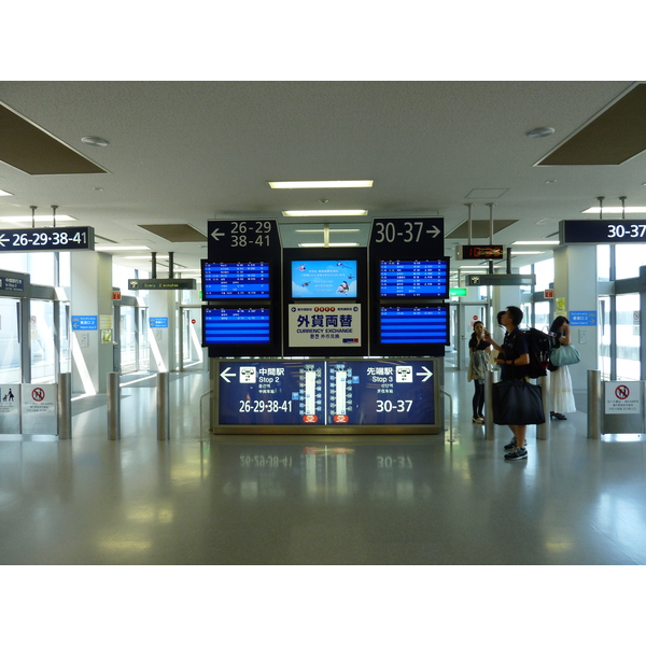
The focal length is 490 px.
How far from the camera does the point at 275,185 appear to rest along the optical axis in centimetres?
645

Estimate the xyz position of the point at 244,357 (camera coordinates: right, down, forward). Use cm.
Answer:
(-121, 54, 764)

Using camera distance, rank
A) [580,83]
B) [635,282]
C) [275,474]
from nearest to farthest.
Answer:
[580,83], [275,474], [635,282]

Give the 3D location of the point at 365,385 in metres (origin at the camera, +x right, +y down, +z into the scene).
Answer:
(0.65, 0.96, 7.54)

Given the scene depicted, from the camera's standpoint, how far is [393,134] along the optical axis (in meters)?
4.60

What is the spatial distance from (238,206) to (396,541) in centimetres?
559

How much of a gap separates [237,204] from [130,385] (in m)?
8.28

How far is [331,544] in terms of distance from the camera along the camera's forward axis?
11.8 ft

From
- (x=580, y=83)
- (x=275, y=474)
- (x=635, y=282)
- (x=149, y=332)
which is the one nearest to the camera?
(x=580, y=83)

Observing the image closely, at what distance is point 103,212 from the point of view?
7953 millimetres

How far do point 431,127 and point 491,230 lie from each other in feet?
12.8

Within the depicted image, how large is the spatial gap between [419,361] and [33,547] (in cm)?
541

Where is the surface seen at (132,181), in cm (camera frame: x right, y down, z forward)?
(-236, -176, 615)

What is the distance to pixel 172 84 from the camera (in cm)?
354

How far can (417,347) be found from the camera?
747cm

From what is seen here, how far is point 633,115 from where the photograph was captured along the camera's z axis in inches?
164

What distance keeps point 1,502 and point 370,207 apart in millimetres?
6057

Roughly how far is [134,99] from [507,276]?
7.22m

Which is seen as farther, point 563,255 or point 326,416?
point 563,255

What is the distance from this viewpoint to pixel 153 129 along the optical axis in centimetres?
443

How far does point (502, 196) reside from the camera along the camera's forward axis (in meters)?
7.12

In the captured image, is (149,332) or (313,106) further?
(149,332)

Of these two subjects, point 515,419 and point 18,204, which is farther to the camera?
point 18,204
